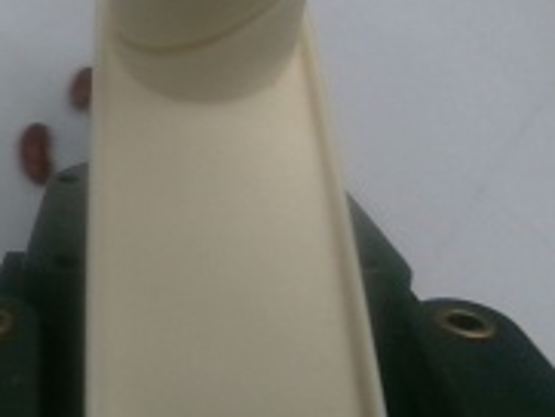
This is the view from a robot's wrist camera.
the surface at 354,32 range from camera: 9.0 inches
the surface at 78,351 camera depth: 3.0 inches
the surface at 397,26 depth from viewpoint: 9.5 inches
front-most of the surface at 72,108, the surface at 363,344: the surface at 363,344
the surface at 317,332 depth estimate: 3.0 inches
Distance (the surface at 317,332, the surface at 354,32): 6.7 inches
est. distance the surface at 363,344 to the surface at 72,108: 4.5 inches
